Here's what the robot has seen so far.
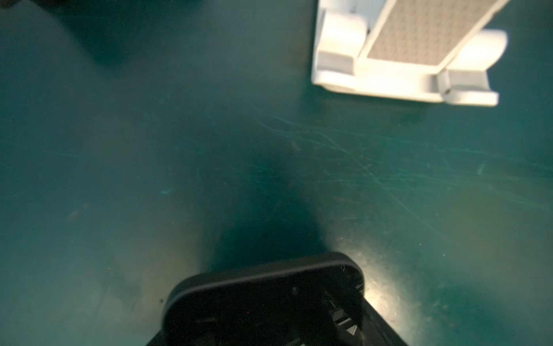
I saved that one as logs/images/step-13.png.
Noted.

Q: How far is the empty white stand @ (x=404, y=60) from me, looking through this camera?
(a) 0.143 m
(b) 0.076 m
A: b
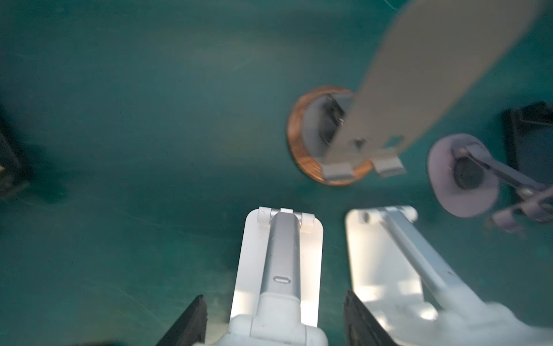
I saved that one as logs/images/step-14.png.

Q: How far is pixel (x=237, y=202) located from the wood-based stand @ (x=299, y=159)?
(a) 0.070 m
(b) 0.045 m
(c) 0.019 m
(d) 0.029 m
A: a
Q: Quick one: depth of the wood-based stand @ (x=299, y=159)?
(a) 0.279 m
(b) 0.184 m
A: b
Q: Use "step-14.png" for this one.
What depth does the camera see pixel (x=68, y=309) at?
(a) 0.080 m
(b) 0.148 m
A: b
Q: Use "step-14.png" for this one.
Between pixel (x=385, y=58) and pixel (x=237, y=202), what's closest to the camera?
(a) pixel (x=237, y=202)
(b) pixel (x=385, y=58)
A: b
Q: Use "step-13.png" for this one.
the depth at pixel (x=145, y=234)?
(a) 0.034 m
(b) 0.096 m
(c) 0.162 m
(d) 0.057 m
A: b
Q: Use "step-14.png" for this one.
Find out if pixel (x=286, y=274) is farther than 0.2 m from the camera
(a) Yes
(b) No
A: b
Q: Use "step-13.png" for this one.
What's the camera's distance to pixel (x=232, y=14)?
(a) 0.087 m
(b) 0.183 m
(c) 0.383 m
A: a
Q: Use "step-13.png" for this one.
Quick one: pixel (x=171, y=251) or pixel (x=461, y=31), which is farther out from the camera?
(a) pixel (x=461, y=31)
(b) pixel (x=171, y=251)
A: b
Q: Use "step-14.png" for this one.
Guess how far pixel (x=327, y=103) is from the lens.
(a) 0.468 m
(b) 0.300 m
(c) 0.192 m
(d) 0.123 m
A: c
